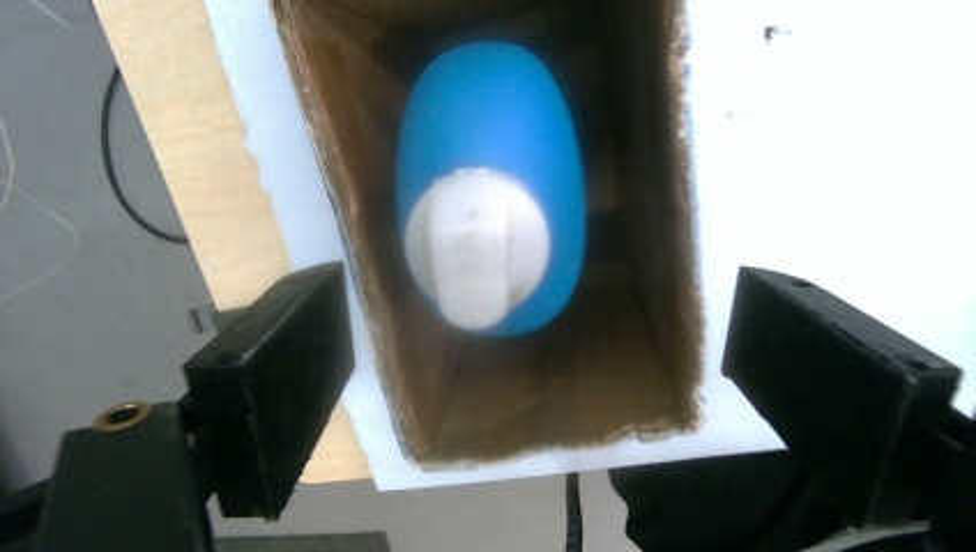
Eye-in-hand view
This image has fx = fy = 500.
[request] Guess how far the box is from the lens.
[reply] Roughly 18.9 cm.
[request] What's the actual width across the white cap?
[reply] That'd be about 3.0 cm.
